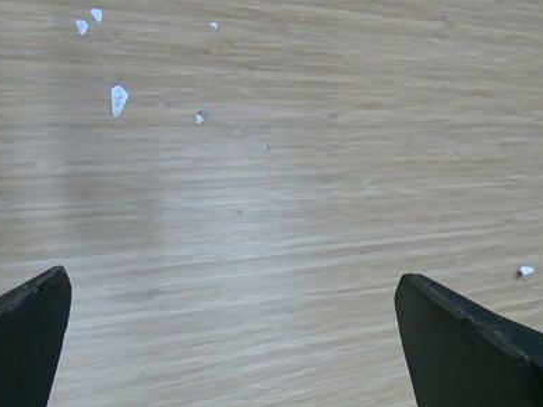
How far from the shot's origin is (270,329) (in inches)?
13.61

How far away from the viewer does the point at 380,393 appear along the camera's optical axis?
1.278 ft

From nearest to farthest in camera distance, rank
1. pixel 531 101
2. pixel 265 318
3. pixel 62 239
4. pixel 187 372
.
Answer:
pixel 62 239, pixel 187 372, pixel 265 318, pixel 531 101

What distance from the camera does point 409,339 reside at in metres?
0.138

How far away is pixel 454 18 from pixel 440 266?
178 mm

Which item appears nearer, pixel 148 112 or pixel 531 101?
pixel 148 112

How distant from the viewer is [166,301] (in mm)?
313

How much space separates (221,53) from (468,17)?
195mm

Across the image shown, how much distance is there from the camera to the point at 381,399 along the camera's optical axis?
15.38 inches

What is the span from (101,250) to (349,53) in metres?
0.198

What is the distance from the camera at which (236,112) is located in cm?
32.4

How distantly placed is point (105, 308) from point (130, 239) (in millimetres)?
41

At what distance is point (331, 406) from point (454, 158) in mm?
197

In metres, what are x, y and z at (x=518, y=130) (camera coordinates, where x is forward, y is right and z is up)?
(0.431, 0.191, 0.057)

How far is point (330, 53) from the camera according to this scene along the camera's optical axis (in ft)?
1.147

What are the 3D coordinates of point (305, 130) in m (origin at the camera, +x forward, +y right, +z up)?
(0.346, 0.021, 0.046)

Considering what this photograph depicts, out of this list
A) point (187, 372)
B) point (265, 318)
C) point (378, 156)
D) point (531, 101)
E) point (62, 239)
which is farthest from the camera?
point (531, 101)

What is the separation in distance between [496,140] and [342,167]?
14.0cm

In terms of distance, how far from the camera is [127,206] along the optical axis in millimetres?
299

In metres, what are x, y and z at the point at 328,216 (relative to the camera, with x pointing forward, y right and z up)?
(0.359, 0.037, -0.009)

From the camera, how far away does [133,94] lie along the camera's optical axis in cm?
29.6

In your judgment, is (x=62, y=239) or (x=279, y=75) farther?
(x=279, y=75)

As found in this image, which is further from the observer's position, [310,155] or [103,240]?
[310,155]
